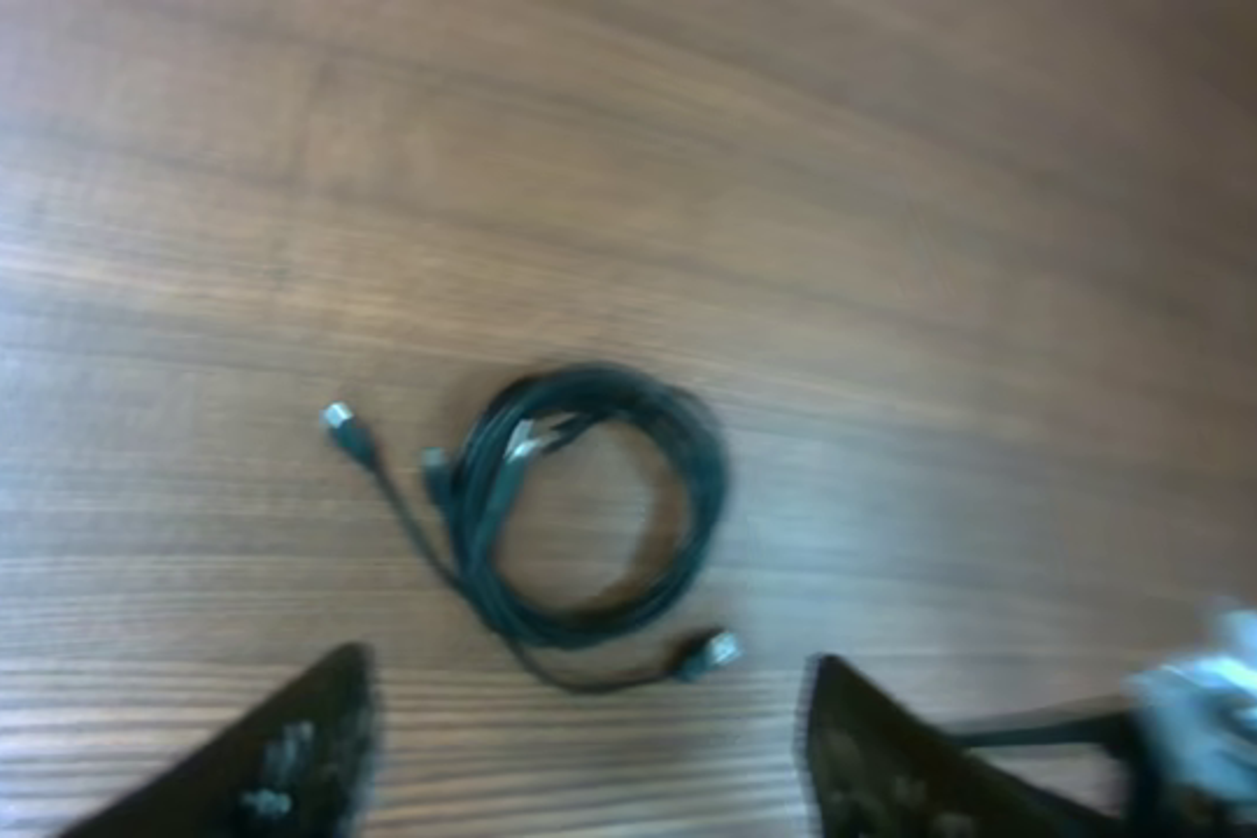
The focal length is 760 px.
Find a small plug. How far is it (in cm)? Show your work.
Pixel: (715, 648)
Opposite edges: (672, 669), (737, 638)
Size in pixels = sqrt((737 - 672)^2 + (669 - 638)^2) = 72 px
Actual size: about 3.4 cm
Depth = focal length * actual size / size in pixels = 760 * 3.4 / 72 = 35.9 cm
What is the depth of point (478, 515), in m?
0.291
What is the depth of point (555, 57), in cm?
31.8
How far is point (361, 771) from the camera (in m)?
0.091
